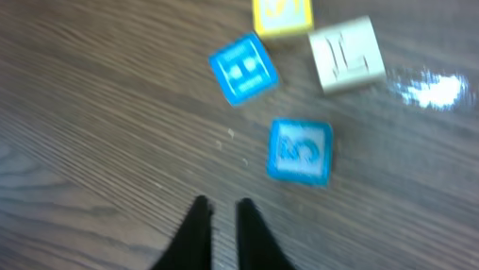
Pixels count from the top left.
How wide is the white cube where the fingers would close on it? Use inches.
1.2 inches.
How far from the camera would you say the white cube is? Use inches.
5.9 inches.
